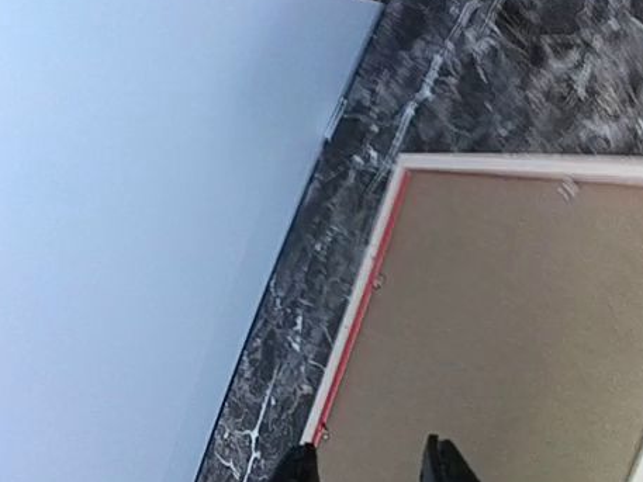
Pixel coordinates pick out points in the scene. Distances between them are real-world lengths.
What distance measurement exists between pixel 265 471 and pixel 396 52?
0.56 meters

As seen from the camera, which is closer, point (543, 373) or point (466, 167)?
point (543, 373)

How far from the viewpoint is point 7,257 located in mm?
477

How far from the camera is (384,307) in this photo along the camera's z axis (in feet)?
1.59

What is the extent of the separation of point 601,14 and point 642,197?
196 mm

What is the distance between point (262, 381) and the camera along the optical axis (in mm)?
602

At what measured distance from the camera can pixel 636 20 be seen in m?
0.34

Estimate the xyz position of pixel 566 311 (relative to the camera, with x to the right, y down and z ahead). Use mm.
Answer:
(188, 57, 338)

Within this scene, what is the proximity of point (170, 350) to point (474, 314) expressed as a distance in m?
0.41

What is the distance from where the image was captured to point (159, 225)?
575mm

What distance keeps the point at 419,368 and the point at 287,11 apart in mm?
477

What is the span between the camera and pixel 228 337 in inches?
26.17

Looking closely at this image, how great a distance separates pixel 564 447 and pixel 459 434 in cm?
9.6

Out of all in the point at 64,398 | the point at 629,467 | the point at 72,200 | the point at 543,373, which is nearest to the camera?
the point at 629,467

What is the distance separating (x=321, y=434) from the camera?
49.7cm

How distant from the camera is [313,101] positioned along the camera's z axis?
65.3 cm

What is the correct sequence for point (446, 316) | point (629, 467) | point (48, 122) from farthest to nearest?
1. point (48, 122)
2. point (446, 316)
3. point (629, 467)

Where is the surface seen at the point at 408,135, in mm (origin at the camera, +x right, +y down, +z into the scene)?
(98, -119, 530)

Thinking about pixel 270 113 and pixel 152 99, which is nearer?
pixel 152 99

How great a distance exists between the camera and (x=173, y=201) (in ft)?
1.90

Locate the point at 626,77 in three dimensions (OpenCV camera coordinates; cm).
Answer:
(26.3, -13.8, 34.1)

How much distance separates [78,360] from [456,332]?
1.492 ft

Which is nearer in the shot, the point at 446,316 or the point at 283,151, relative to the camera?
the point at 446,316
